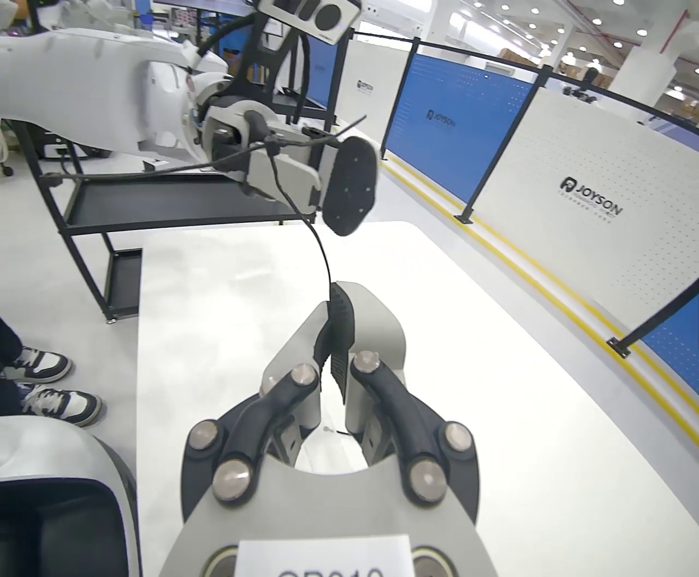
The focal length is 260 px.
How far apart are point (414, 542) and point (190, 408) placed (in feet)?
0.94

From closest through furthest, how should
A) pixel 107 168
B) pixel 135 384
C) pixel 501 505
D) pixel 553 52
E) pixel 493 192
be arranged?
pixel 501 505 < pixel 135 384 < pixel 107 168 < pixel 493 192 < pixel 553 52

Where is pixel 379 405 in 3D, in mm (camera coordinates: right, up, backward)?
(9, -37, -74)

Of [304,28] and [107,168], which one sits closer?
[304,28]

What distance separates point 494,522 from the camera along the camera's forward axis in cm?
25.2

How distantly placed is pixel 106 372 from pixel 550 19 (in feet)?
21.09

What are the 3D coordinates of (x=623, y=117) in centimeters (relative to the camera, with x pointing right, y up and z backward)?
(123.6, 70.5, -106.4)

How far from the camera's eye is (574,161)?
123.5cm

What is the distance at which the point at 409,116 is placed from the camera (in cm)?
172.5

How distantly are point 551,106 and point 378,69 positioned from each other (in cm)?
111.8

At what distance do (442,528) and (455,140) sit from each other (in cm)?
189.3

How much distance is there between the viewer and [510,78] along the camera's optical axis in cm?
133.6

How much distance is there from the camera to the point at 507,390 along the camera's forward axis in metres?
0.37

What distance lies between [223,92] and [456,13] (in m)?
5.16

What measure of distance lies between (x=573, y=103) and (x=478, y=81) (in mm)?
500

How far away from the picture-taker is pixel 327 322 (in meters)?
0.11

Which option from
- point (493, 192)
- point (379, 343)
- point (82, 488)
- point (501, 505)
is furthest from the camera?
point (493, 192)

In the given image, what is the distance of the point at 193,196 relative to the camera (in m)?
0.87

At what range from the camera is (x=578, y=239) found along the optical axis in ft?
4.26

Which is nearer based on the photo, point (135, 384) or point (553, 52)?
point (135, 384)

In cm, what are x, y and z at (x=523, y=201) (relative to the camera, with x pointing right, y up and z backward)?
(98.8, 41.3, -144.4)

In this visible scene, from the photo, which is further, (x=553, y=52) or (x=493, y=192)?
(x=553, y=52)

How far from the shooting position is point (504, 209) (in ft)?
5.00
